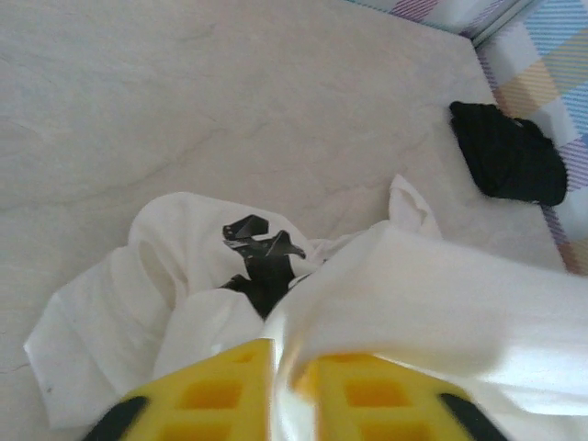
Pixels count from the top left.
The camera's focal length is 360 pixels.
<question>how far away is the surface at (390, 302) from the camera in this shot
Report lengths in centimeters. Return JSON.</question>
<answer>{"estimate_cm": 9.2}</answer>
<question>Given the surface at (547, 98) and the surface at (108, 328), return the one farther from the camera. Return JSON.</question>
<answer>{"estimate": "surface at (547, 98)"}</answer>
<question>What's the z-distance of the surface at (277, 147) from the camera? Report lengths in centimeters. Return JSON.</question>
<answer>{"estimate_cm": 42.0}</answer>
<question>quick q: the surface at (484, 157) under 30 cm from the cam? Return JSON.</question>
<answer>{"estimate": false}</answer>
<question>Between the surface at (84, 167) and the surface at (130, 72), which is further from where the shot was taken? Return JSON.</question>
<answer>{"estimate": "surface at (130, 72)"}</answer>
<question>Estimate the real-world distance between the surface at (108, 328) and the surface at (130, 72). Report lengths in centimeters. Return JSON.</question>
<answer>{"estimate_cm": 25.6}</answer>
